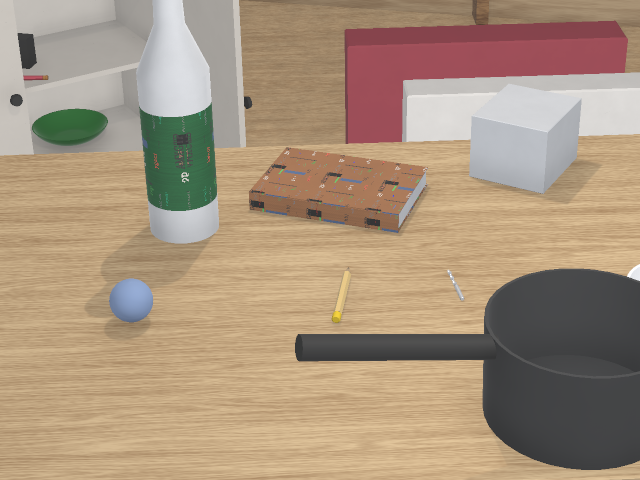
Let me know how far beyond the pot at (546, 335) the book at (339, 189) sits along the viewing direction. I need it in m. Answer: 0.27m
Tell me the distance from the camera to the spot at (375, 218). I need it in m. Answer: 1.47m
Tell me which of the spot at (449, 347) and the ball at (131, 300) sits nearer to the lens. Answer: the spot at (449, 347)
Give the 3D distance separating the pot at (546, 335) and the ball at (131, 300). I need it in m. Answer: 0.40m
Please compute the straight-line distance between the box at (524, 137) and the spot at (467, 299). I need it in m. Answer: 0.26m
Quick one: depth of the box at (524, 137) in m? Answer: 1.52m
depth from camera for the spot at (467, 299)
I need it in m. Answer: 1.35m
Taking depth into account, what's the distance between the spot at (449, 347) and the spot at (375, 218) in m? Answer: 0.38m
